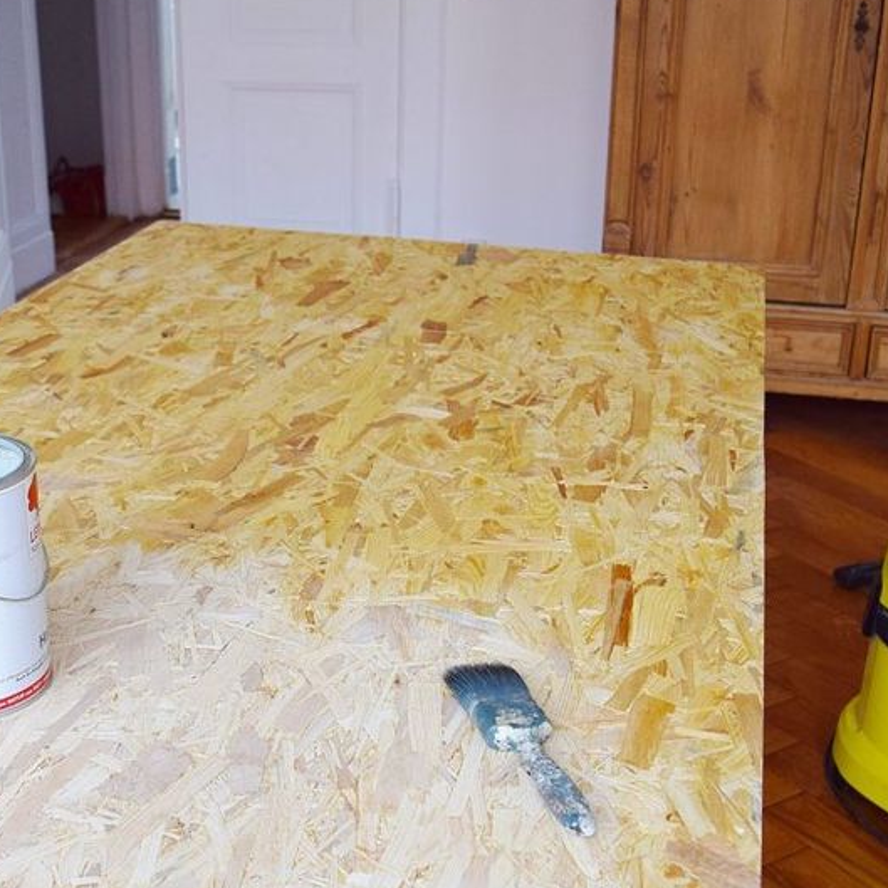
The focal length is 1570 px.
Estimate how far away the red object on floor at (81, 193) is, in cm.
682.4
